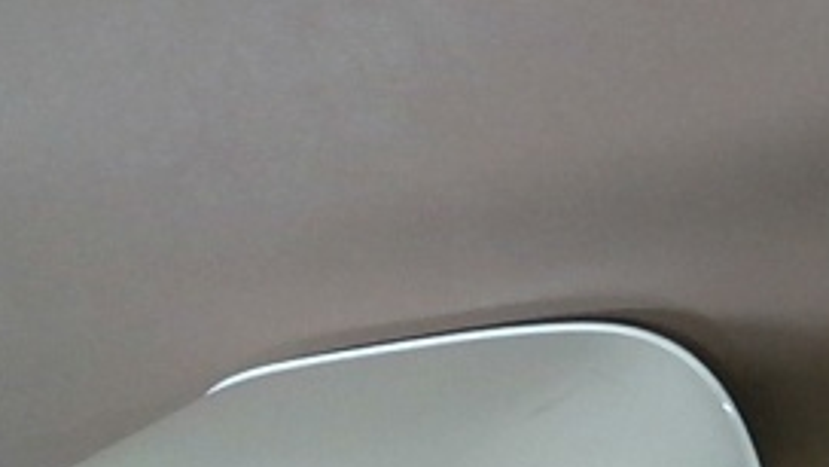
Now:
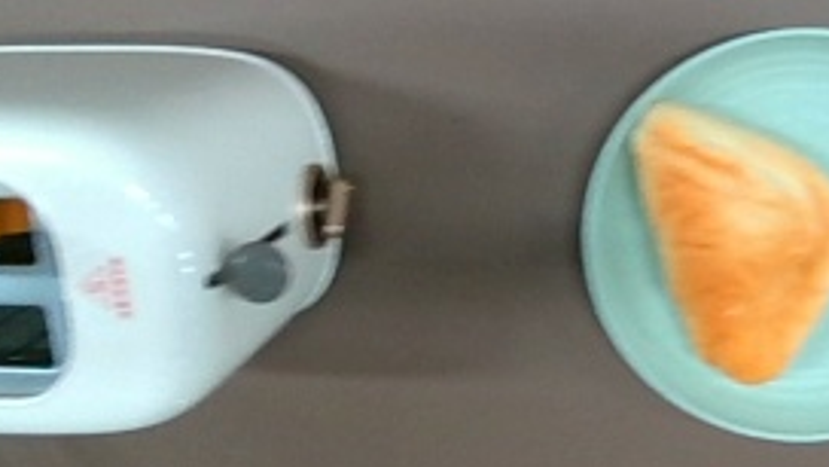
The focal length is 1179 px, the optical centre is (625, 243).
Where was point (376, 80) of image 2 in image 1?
[786, 309]
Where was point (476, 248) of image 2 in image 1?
out of view
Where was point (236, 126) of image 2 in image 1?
[593, 440]
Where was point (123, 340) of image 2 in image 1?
out of view
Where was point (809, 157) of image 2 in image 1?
out of view
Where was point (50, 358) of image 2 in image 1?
out of view
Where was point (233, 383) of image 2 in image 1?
out of view
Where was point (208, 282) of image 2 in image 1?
out of view
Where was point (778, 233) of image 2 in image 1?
out of view
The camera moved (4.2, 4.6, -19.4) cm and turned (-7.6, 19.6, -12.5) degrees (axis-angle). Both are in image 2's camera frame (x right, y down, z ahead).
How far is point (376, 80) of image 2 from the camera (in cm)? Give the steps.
Match in image 1: (786, 309)
Lens distortion: small
With the camera's turn undone = (786, 309) rotated by (7.6, -19.6, 12.5) degrees = (380, 141)
Parallax in y = 141 - 80 = 61 px
Pixels from centre = 141 - 243 = -102 px
Depth = (focal length * move down - pixels from centre * move ahead) / parallax = (1179 * 4.6 - (-102) * (-19.4)) / 61 = (5423.4 - 1978.8) / 61 = 3444.6 / 61 = 56.5 cm
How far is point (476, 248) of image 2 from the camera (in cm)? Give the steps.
Match in image 1: out of view, so can't triangulate
Depth by eye ~ 57.8 cm
